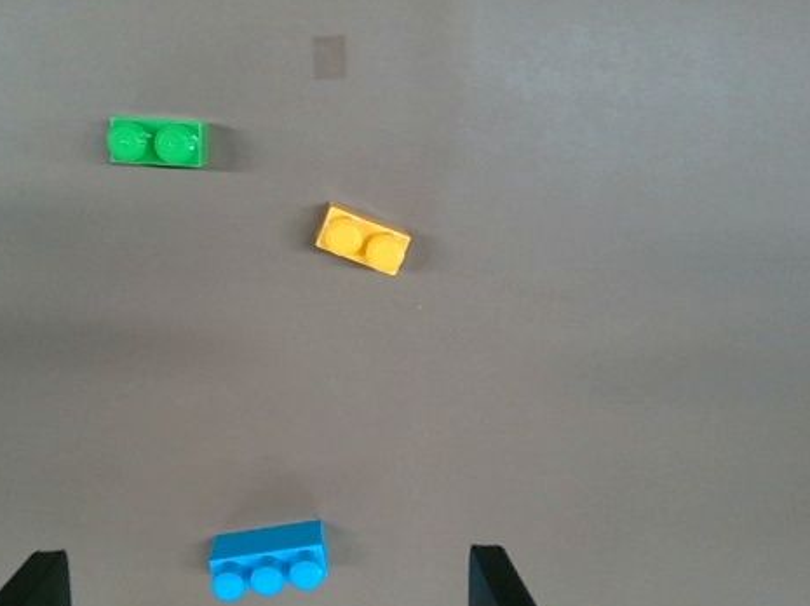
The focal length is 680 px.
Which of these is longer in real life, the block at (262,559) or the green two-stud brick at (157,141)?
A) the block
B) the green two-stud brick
A) the block

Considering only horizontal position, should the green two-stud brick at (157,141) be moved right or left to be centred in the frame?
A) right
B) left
A) right

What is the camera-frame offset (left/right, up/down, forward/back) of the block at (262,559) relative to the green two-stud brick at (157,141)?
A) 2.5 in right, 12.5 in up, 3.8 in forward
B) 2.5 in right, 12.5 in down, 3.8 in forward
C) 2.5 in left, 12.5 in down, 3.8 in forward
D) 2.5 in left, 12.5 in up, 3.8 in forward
B) 2.5 in right, 12.5 in down, 3.8 in forward

